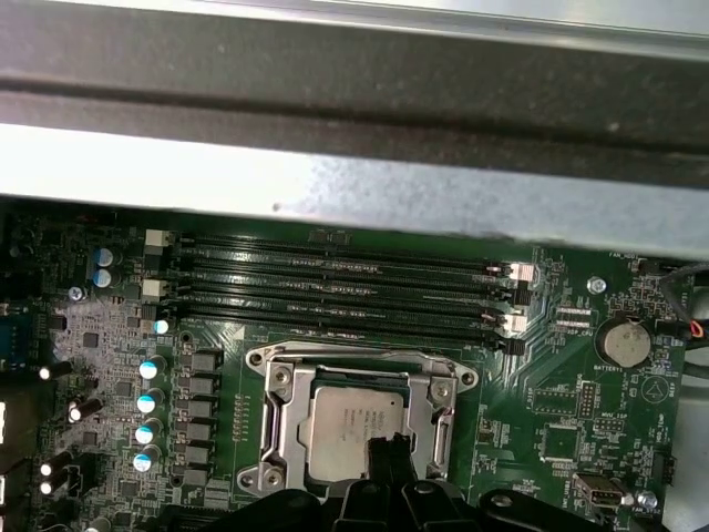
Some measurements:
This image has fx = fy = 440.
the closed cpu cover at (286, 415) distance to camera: 0.189 meters
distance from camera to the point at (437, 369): 0.191 meters
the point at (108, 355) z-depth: 0.195 meters
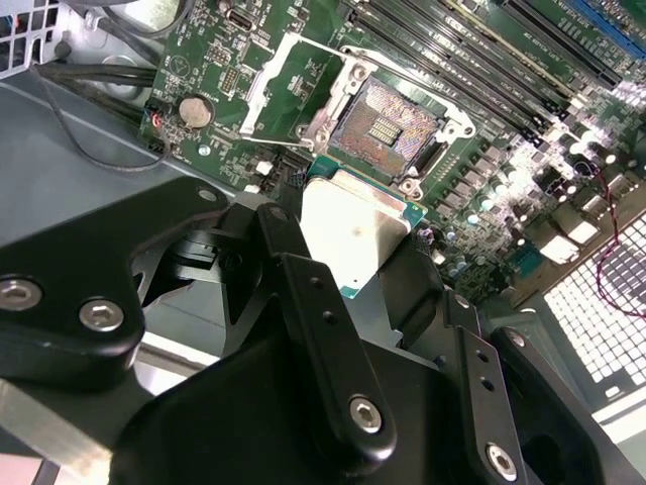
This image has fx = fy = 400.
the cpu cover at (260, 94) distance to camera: 0.203 meters
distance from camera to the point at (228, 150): 0.275 meters
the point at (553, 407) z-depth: 0.098 meters
